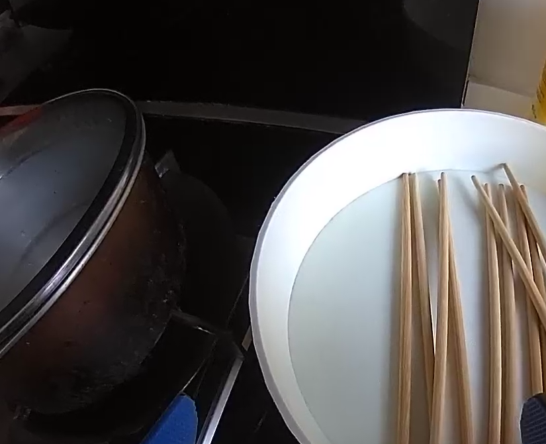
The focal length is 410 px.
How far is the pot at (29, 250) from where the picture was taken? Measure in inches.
Approx. 10.4 in.
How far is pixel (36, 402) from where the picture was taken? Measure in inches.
Approx. 6.9 in.
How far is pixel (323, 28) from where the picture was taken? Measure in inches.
Approx. 13.0 in.
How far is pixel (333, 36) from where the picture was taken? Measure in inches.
Approx. 13.1 in.
